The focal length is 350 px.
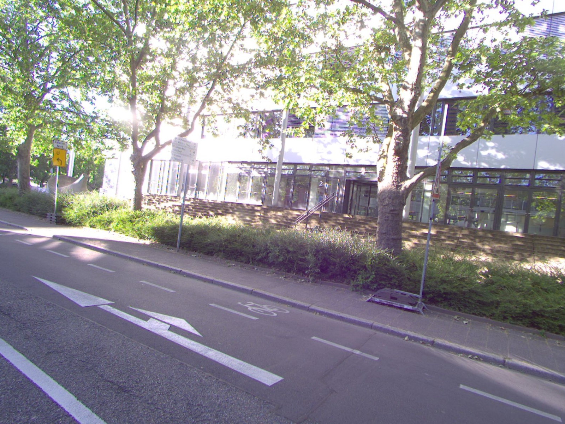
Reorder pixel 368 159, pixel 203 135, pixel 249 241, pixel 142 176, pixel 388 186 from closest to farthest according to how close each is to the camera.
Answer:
pixel 388 186, pixel 249 241, pixel 142 176, pixel 368 159, pixel 203 135

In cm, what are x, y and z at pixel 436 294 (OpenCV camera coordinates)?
(330, 171, 743)

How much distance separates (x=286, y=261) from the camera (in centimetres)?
944

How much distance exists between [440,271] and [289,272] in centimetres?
374

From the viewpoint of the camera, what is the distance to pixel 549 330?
21.1 feet

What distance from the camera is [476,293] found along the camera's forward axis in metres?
7.33

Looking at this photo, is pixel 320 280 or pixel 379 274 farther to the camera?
pixel 320 280

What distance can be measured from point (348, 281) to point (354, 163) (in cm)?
1472

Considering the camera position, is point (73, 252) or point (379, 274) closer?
point (379, 274)

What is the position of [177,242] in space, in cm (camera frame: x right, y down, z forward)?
(-353, 100, 1167)

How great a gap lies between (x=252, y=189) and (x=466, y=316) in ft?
80.7

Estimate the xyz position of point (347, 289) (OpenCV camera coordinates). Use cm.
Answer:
(155, 180, 830)

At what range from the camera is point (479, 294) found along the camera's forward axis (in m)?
7.35

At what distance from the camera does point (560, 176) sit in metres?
20.6

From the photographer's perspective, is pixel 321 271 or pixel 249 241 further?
pixel 249 241

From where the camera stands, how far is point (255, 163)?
87.2 ft

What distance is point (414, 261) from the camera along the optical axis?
27.8ft

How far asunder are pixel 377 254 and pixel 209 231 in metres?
5.82

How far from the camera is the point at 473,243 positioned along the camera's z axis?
44.7 ft

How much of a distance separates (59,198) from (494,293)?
17.6 m

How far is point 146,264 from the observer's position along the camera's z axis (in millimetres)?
9217

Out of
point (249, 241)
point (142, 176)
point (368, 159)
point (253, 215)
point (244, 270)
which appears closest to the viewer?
point (244, 270)

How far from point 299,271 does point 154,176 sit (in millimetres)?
27729
